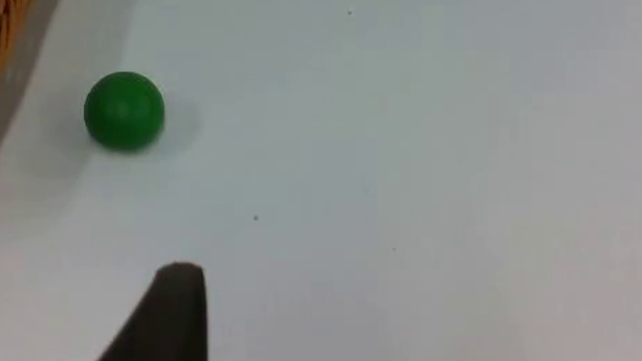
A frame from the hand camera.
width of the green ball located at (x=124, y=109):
0.043m.
